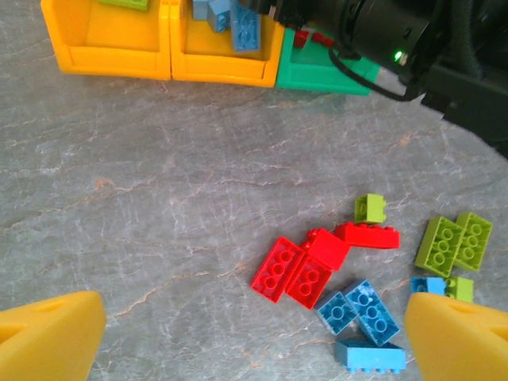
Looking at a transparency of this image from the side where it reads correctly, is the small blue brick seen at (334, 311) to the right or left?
right
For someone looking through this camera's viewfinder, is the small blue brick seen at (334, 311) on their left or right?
right
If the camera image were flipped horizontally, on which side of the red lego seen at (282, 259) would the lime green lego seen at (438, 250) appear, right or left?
left
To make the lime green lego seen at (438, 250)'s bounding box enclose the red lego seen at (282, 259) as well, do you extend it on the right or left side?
left
